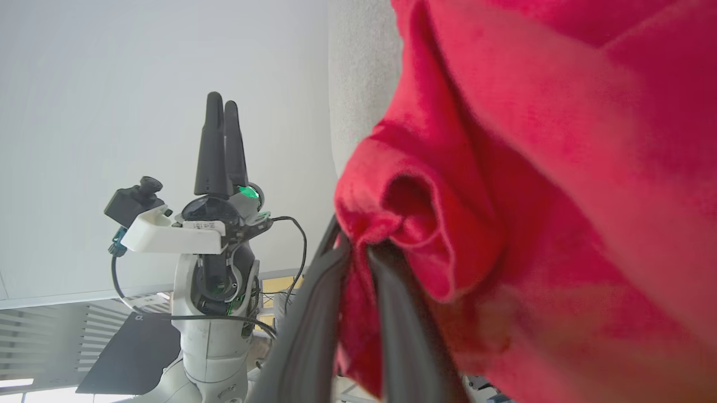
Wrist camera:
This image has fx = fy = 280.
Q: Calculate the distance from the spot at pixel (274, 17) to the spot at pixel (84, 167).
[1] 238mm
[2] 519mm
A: 2
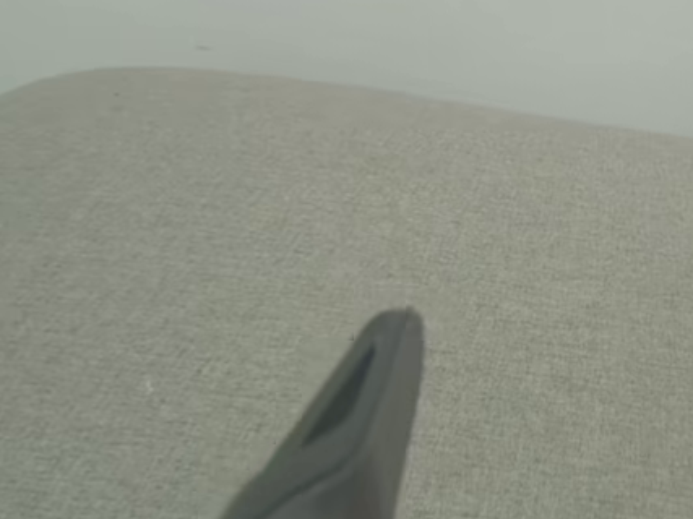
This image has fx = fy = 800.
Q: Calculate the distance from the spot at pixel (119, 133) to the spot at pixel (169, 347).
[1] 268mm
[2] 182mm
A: 2
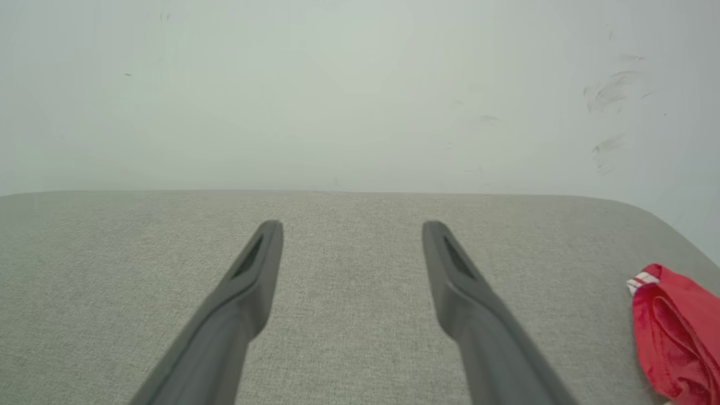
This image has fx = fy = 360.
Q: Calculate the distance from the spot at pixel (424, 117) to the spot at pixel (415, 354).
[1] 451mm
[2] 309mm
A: 1
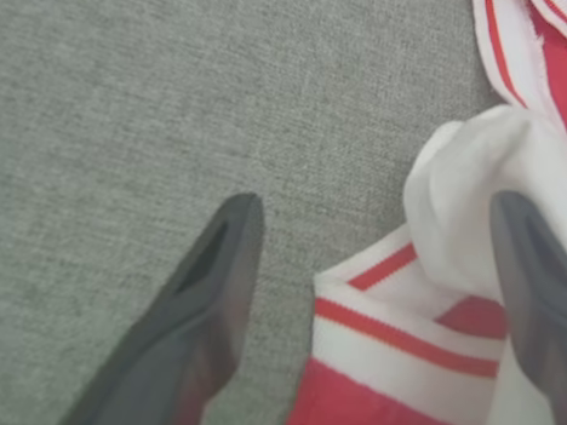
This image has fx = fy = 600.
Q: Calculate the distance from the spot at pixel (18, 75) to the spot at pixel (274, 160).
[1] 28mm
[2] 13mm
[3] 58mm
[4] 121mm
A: 3
